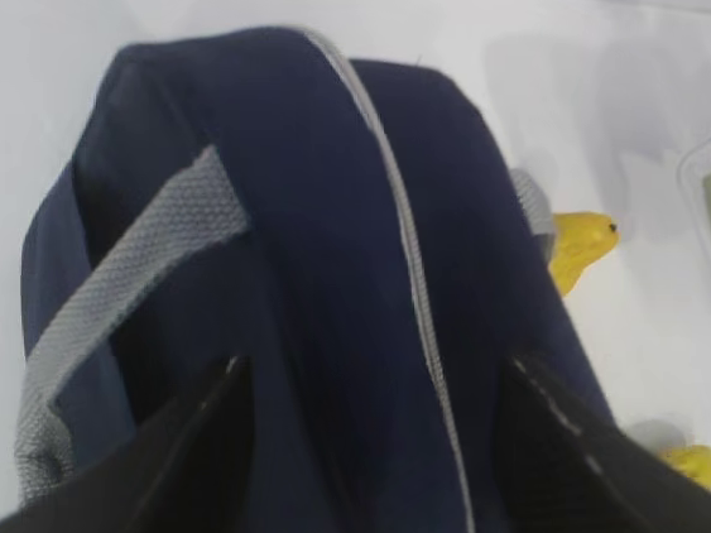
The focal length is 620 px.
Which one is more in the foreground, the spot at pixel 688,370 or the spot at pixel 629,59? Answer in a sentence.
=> That's the spot at pixel 688,370.
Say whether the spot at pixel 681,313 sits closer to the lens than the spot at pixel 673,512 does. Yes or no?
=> No.
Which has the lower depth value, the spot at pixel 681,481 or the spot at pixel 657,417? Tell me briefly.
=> The spot at pixel 681,481, it seems.
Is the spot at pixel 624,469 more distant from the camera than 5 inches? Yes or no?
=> No.
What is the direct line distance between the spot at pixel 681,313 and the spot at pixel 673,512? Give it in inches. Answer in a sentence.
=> They're about 19 inches apart.
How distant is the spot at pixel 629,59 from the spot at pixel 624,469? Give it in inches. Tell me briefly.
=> 22 inches
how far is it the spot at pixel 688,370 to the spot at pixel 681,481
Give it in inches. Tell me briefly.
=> Estimated: 18 inches.
